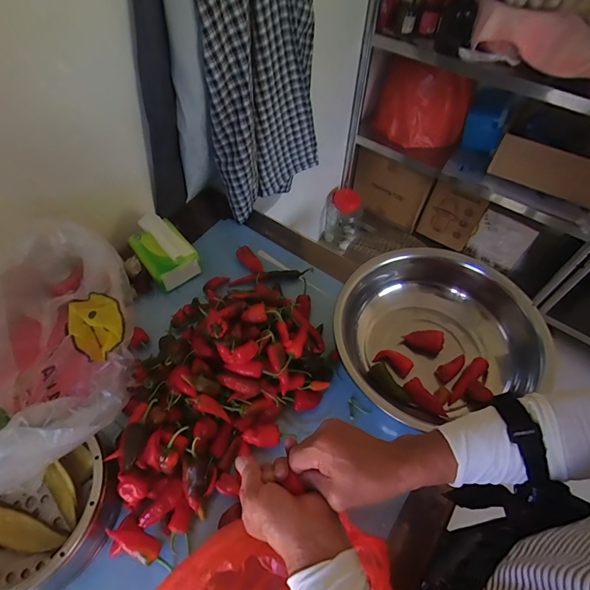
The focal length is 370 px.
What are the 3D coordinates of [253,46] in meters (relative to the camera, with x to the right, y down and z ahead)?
(-0.077, -0.468, 0.702)

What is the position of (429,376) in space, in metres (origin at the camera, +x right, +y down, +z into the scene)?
(0.258, 0.156, 0.716)

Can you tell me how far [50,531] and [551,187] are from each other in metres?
1.582

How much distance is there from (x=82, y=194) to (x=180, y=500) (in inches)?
28.31

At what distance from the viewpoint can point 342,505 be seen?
353 millimetres

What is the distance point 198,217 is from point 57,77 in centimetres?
39.6

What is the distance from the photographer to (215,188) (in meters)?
0.968

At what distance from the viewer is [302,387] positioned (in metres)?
0.646

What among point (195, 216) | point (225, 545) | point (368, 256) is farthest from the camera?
point (368, 256)

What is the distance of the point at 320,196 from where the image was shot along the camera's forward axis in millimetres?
1727

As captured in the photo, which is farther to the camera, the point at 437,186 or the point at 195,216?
the point at 437,186

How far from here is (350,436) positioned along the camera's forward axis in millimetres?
385

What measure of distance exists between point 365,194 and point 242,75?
1168 mm

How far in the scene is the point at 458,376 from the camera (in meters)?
0.687

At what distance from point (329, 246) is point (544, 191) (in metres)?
0.892

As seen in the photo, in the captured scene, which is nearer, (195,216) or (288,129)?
(288,129)

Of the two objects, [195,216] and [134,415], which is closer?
[134,415]

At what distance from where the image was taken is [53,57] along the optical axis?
73.4 cm

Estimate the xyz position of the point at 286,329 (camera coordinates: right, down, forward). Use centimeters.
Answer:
(-1.6, 6.1, 65.6)

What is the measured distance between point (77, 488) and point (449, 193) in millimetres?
1511

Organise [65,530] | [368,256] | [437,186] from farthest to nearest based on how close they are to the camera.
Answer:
[437,186] > [368,256] > [65,530]

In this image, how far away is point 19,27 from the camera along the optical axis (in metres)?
0.700

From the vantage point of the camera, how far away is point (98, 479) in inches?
20.47
